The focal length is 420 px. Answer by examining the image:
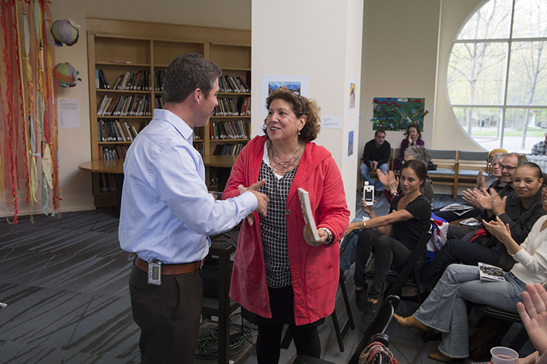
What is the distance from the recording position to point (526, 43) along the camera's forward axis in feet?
28.4

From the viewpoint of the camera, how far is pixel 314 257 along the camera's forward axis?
1854 millimetres

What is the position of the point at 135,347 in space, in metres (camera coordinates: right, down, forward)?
(-0.94, 1.12, 2.86)

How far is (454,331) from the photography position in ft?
8.85

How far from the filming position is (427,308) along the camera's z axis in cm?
284

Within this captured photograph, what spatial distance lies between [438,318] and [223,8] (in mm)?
6681

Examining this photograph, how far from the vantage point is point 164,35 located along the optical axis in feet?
23.9

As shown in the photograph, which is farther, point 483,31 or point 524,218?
point 483,31

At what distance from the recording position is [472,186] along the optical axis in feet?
27.1

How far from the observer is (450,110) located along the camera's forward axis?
9188 mm

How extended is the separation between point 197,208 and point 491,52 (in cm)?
933

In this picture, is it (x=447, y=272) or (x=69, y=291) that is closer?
(x=447, y=272)

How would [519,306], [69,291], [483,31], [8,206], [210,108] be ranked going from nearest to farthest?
[519,306] < [210,108] < [69,291] < [8,206] < [483,31]

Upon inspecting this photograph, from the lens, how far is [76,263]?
4406 millimetres

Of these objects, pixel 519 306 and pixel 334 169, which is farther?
pixel 334 169

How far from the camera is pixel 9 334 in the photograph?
297 centimetres

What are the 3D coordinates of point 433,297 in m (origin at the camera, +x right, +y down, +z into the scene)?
(1.08, 0.78, 2.83)

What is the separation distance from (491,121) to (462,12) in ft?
7.87

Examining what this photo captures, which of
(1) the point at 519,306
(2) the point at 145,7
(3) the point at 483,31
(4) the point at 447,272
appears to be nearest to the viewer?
(1) the point at 519,306

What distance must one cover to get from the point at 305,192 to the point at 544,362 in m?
0.93

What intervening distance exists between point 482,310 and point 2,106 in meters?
5.54

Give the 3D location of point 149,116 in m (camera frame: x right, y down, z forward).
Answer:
(-2.12, -1.12, 7.21)

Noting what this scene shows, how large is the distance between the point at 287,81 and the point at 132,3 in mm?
4824
